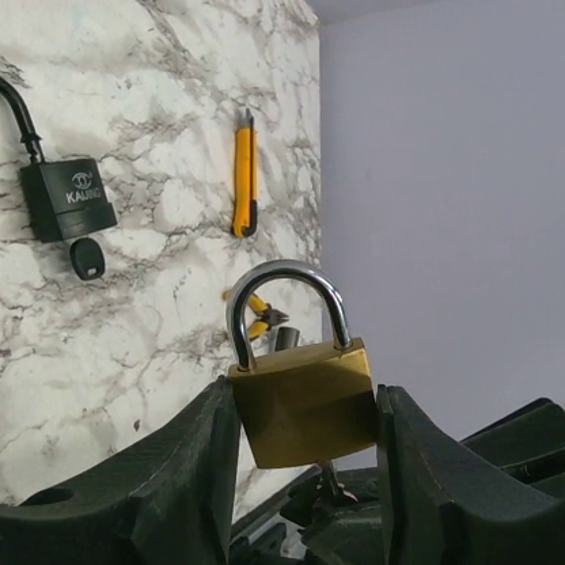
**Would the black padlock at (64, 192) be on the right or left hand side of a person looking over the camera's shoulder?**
left

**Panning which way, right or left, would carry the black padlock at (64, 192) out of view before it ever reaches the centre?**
right

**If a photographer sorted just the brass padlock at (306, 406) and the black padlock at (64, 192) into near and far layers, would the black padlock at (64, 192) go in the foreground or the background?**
the background

